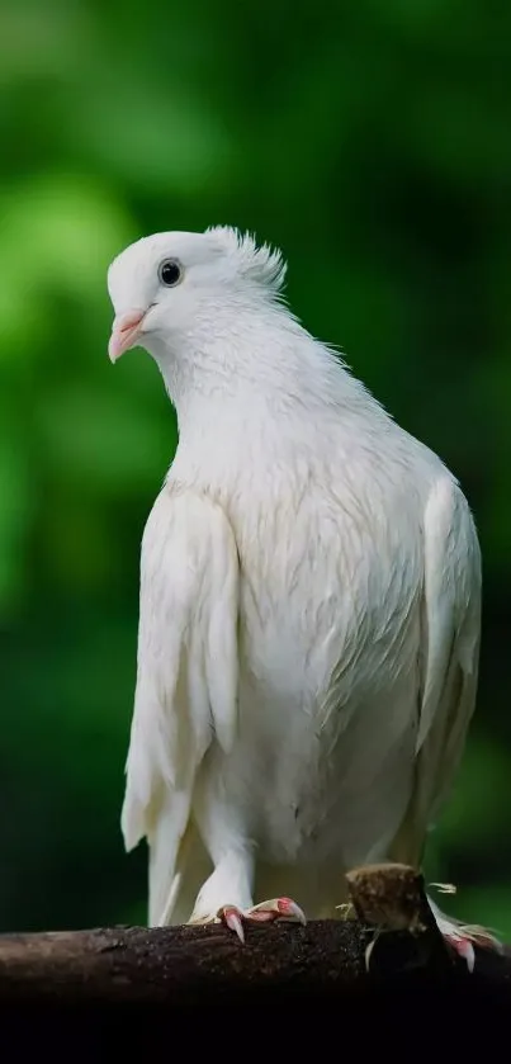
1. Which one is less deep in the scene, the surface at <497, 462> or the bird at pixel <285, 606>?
The bird at pixel <285, 606>.
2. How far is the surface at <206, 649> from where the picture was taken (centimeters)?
About 76.4cm.
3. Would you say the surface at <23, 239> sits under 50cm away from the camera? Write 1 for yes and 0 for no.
0
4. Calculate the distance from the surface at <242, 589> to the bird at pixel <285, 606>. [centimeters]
About 1.6cm.
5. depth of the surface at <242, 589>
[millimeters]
About 766mm.
